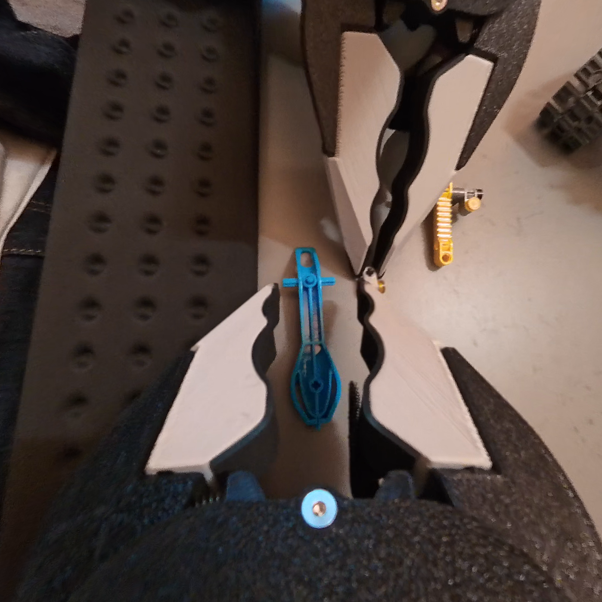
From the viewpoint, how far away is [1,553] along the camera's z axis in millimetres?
119

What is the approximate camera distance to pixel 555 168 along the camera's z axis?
0.204 meters

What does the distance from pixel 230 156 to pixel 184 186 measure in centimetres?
3.0

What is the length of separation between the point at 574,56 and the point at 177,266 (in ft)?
1.099

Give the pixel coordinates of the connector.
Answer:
[371,274]

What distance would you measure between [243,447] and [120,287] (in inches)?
4.55

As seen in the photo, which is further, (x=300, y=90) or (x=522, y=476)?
(x=300, y=90)

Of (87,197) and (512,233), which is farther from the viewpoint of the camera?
(512,233)

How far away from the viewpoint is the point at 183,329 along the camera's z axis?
0.473ft

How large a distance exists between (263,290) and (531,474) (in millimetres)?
100

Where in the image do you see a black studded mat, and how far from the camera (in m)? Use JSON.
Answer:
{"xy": [151, 191], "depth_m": 0.162}

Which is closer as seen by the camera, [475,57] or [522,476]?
[522,476]

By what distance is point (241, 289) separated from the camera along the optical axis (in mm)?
155

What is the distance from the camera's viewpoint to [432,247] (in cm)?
18.4

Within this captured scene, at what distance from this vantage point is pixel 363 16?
0.112 m

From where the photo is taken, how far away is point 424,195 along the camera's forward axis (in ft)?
0.476

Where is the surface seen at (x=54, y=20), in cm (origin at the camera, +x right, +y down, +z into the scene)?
(-38.9, -44.3, 53.5)

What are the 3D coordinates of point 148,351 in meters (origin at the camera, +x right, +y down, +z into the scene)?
(-0.069, 0.024, 0.141)

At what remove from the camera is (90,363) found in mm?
139
